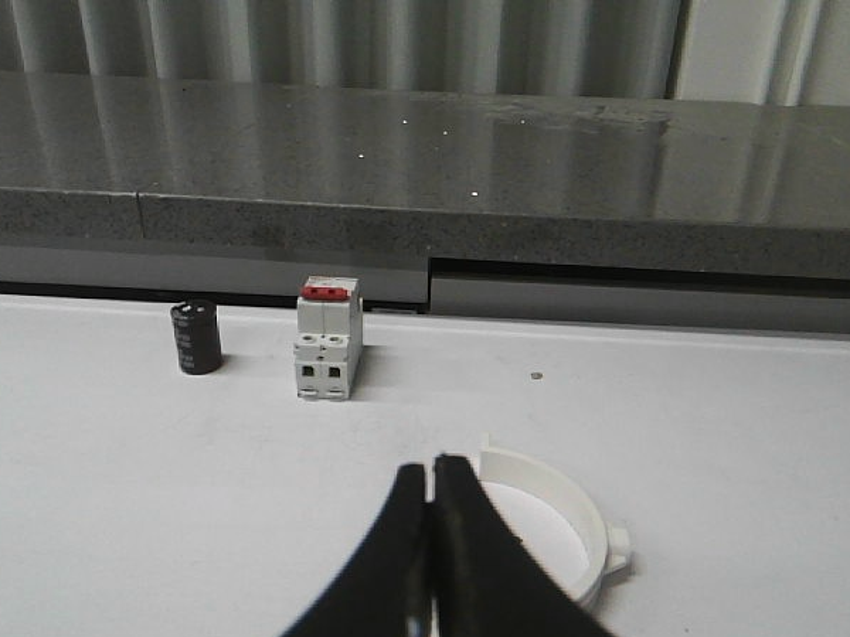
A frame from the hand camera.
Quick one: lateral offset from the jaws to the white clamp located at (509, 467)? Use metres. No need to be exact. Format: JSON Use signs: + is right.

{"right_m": 0.04}

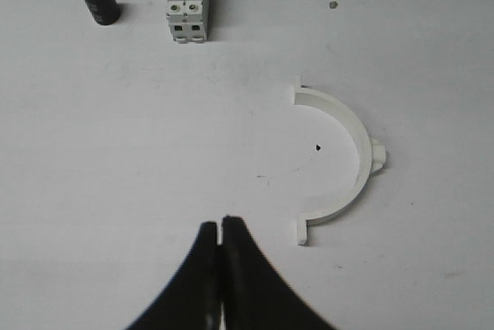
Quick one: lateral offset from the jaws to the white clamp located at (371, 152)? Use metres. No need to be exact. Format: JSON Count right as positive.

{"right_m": 0.12}

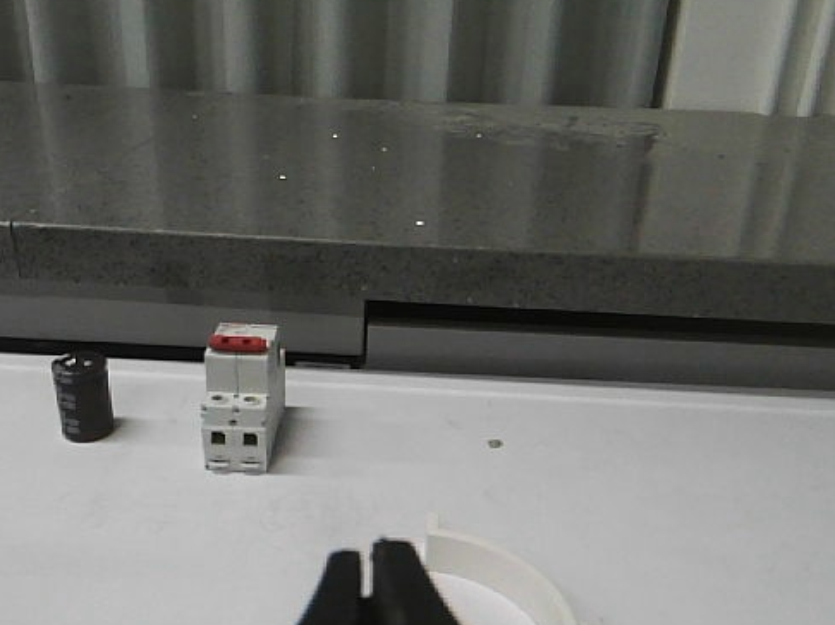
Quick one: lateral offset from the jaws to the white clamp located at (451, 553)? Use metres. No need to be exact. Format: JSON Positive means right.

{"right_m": 0.04}

